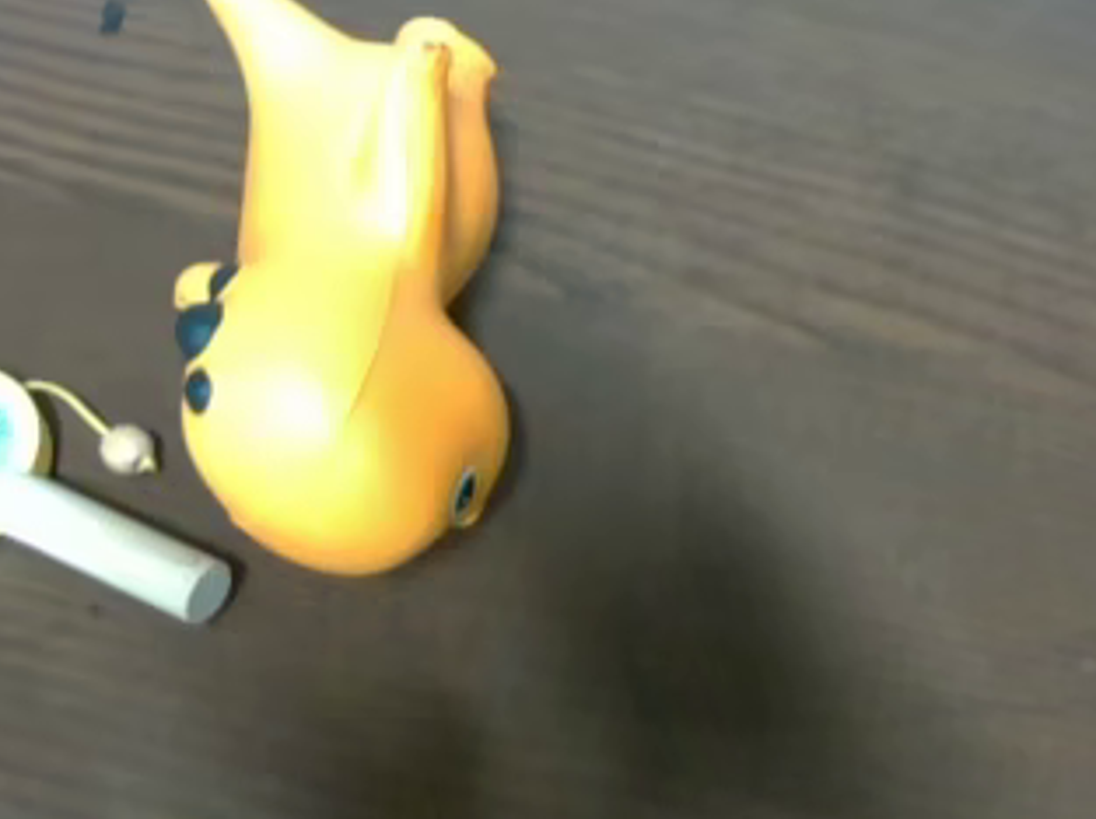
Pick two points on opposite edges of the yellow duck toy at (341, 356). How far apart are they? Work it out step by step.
True size ≈ 12.0 cm
Edge pixels: (341, 36), (341, 572)
Size in pixels = 572 - 36 = 536 px
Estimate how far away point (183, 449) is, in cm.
27.5
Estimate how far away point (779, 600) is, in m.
0.280
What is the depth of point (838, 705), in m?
0.269
